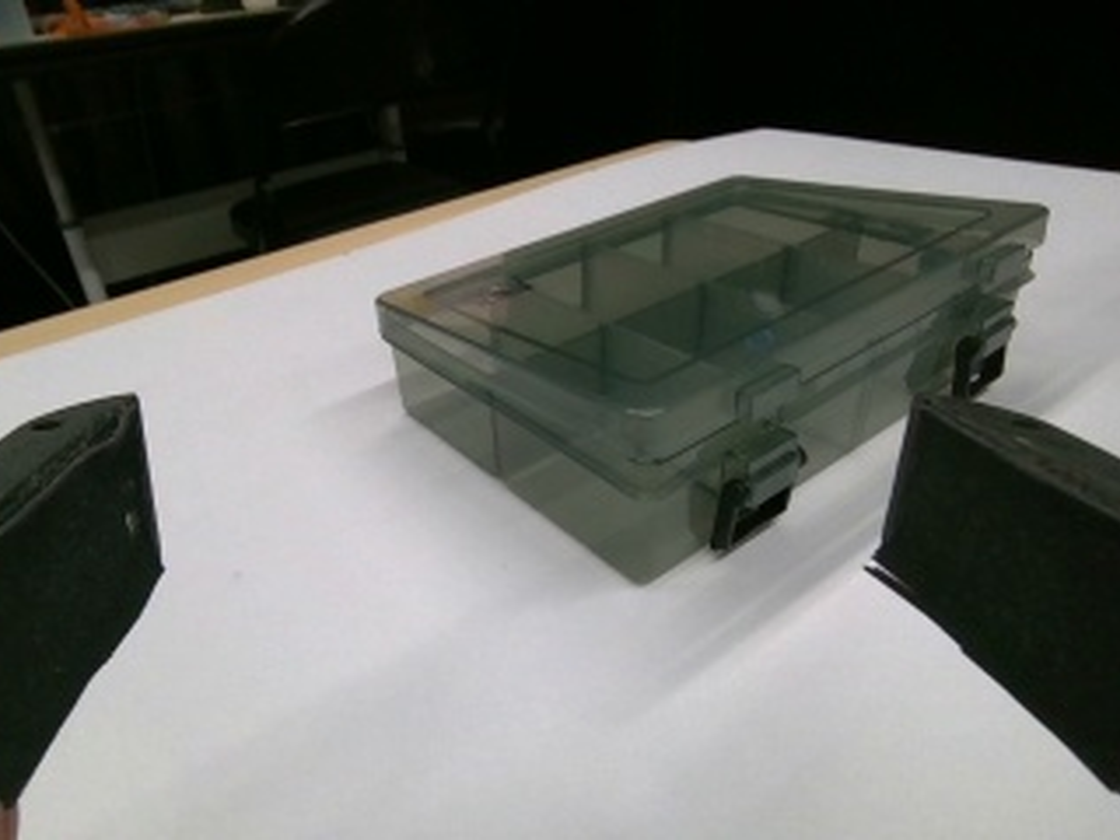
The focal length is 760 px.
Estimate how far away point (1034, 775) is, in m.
0.15
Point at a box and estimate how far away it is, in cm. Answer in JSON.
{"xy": [789, 341], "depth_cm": 20.1}
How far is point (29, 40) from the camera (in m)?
1.03
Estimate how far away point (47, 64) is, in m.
1.04
